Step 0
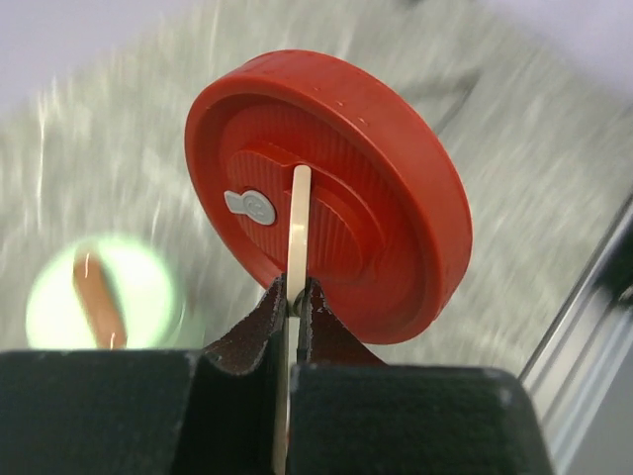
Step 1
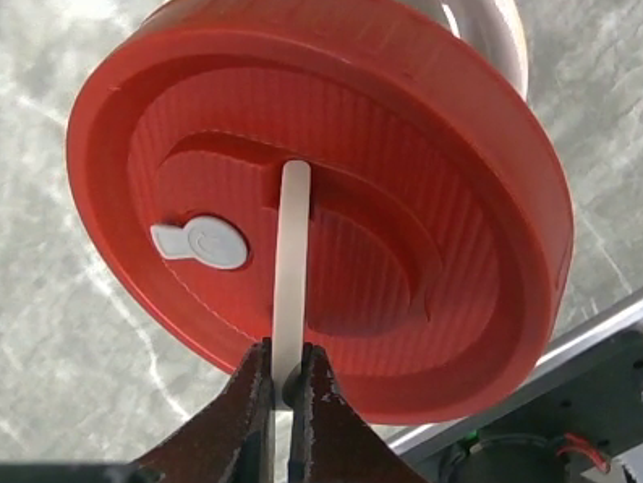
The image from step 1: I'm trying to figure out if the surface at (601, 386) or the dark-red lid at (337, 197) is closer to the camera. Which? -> The dark-red lid at (337, 197) is in front.
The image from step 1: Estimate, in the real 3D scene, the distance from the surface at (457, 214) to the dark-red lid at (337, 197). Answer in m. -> The distance is about 0.025 m.
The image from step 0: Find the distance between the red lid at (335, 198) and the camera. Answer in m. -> About 0.126 m from the camera.
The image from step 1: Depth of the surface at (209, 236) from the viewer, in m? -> Looks like 0.142 m.
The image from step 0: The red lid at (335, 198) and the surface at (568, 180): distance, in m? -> My estimate is 0.592 m.
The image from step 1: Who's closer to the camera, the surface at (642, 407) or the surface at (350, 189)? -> I'd say the surface at (350, 189).
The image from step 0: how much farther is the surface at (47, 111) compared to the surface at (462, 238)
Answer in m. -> Just about 0.381 m.
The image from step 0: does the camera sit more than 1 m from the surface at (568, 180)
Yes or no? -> No.
